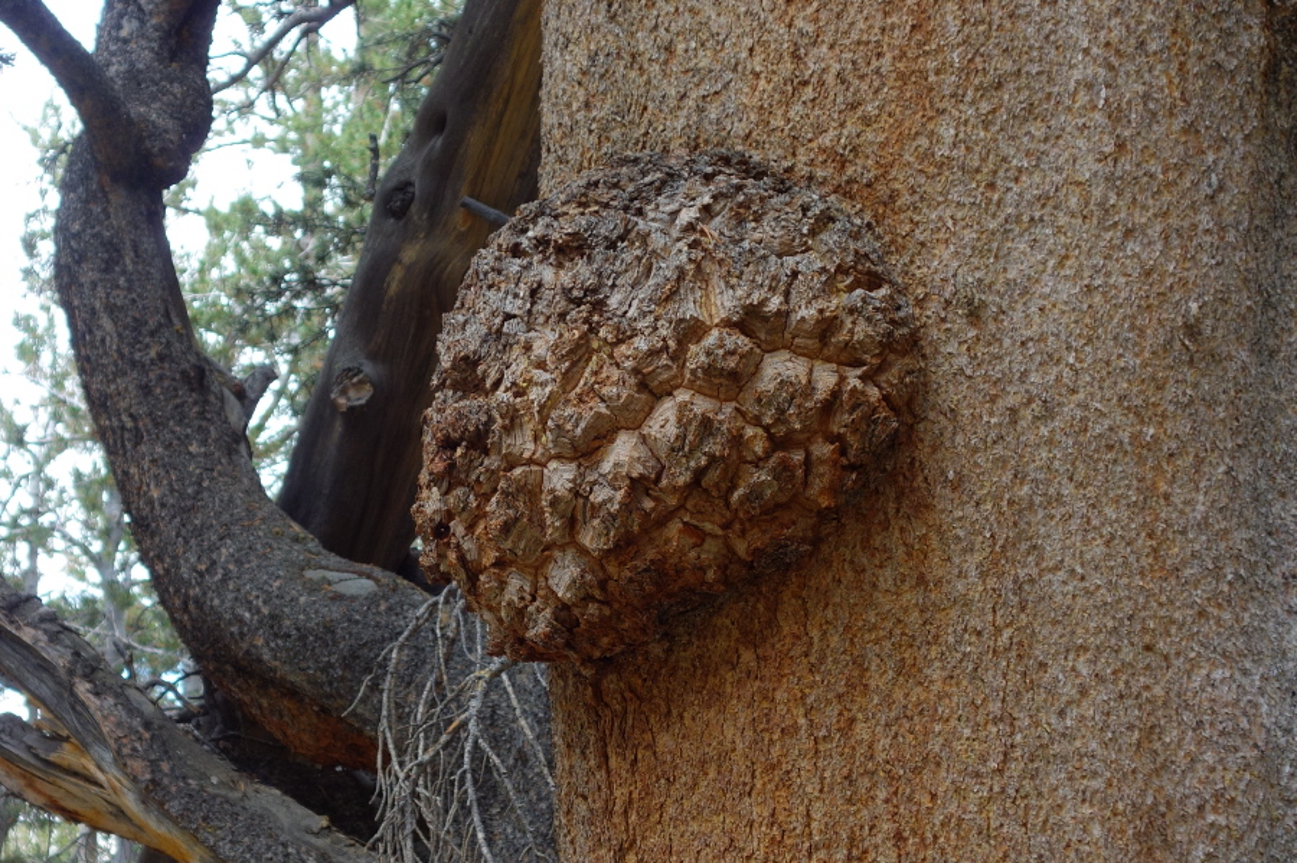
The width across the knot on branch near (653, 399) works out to 39 centimetres.
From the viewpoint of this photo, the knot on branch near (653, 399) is 118 centimetres away.
